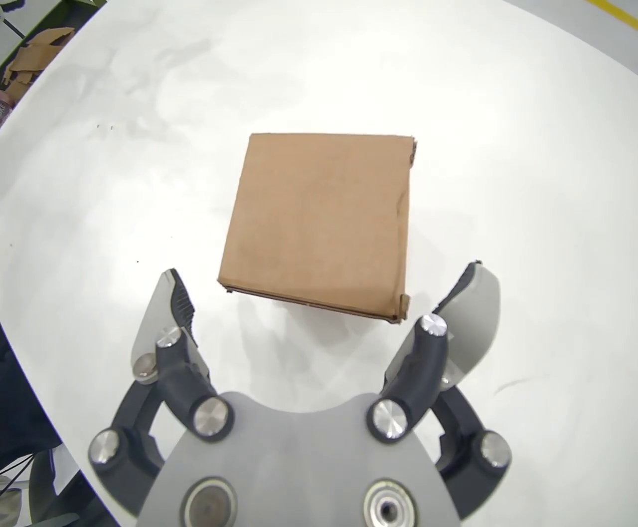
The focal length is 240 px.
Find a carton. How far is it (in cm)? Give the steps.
Location: (319, 219)
Endpoints: (230, 221), (407, 229)
Apparent span = √((407 - 230)² + (229 - 221)²) = 177 px
Actual span ≈ 8.1 cm
Depth = focal length × actual span / apparent span = 240 × 8.1 / 177 = 11.0 cm
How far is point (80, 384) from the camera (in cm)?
20.4
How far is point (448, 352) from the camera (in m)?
0.076
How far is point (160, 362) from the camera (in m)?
0.075
